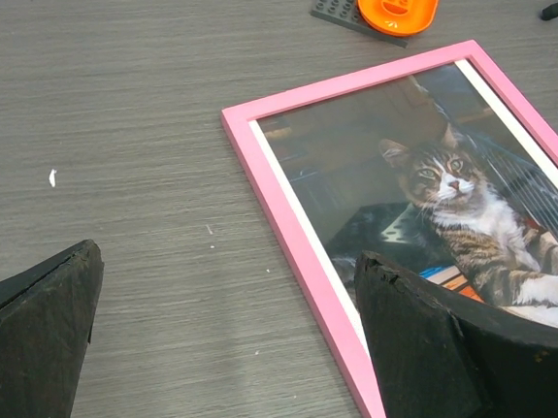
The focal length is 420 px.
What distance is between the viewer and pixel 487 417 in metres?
0.074

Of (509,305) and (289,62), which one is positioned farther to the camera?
(289,62)

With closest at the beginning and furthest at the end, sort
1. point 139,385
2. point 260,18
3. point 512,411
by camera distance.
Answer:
point 512,411 < point 139,385 < point 260,18

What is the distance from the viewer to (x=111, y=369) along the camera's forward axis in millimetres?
326

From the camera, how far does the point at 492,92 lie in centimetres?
51.7

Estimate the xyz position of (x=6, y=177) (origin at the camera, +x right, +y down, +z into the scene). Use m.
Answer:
(-0.266, -0.030, 0.383)

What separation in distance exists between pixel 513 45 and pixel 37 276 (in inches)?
25.26

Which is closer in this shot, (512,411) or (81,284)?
(512,411)

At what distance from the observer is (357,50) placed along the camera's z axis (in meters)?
0.529

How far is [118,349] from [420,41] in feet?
1.659

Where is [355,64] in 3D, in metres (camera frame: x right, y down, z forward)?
(0.092, -0.175, 0.517)

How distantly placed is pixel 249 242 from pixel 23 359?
0.307 metres

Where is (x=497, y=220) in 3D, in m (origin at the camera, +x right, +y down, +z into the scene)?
(0.215, 0.011, 0.438)

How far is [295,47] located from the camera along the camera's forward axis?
0.516 metres

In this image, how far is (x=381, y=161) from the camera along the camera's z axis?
455 millimetres

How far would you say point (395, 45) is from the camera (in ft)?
1.782

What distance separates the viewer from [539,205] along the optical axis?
45.3cm

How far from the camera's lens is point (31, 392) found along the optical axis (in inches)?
3.66

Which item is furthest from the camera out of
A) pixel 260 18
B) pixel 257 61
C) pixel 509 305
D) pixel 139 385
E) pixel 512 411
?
pixel 260 18

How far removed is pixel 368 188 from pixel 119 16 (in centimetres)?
36.4

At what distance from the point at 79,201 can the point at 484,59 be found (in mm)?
496

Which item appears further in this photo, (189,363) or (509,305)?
(509,305)

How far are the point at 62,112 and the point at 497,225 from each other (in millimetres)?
460
